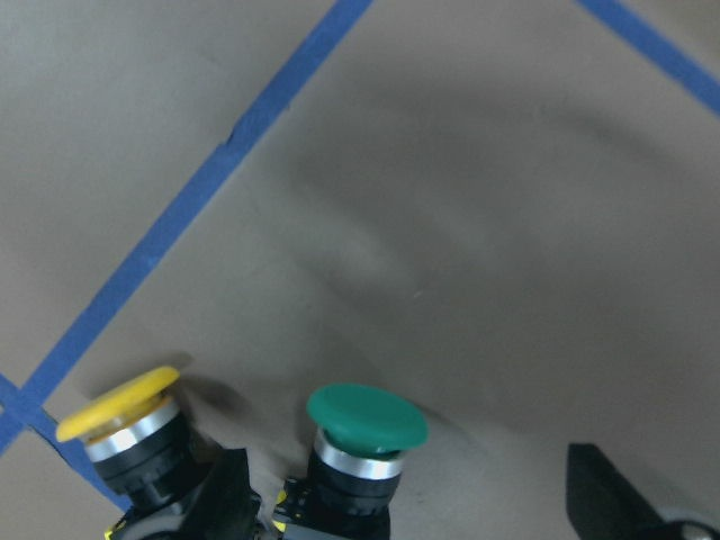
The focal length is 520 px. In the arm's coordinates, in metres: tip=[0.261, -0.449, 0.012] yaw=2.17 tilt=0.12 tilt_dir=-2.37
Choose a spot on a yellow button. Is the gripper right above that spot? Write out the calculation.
Yellow button: pixel (138, 390)
Where the gripper would land: (403, 458)
Gap right in the picture ≈ -0.082 m
Gap up in the picture ≈ 0.022 m
Picture right, in the arm's axes = (cos(yaw), sin(yaw)) = (cos(2.17), sin(2.17)) = (-0.564, 0.826)
Picture up, in the arm's axes = (-sin(yaw), cos(yaw)) = (-0.826, -0.564)
Move = gap right × picture right + gap up × picture up = -0.082 × (-0.564, 0.826) + 0.022 × (-0.826, -0.564) = (0.028, -0.080) m
Goal = tip + move = (0.261, -0.449) + (0.028, -0.080) = (0.289, -0.529) m
Distance to move = √(0.028² + (-0.080)²) = 0.085 m
Lined up (within 0.02 m)? 0.085 ≥ 0.02, so no
